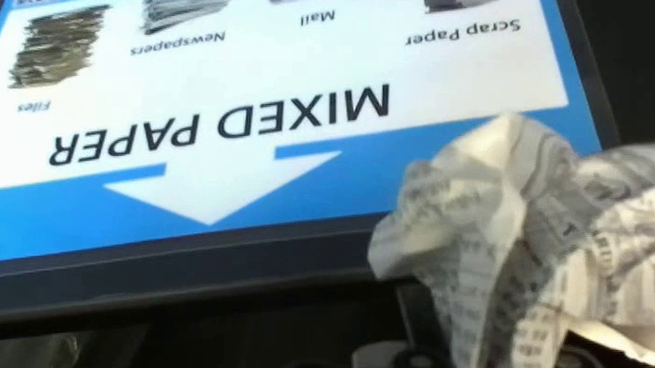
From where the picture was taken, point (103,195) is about 27 centimeters away.
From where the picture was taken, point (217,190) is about 26 centimeters away.
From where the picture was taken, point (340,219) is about 24 centimeters away.
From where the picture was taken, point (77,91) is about 32 centimeters away.
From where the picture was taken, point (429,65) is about 28 centimeters away.
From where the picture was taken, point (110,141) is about 29 centimeters away.
